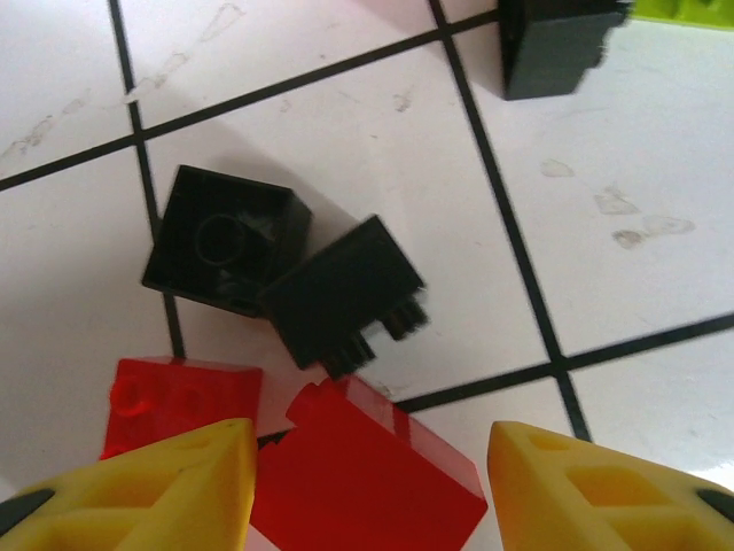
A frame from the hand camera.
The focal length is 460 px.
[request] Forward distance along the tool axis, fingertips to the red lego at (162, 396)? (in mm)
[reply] 14 mm forward.
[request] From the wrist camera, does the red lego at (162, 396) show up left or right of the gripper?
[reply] Left, that's it.
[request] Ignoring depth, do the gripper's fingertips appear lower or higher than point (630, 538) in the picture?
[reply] In the picture, the gripper's fingertips appear higher than point (630, 538).
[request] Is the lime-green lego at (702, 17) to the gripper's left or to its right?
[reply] right
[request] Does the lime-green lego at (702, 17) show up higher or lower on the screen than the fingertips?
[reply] In the picture, the lime-green lego at (702, 17) appears higher than the fingertips.
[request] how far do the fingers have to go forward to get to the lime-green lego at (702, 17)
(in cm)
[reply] Roughly 7.0 cm ahead of the tips.
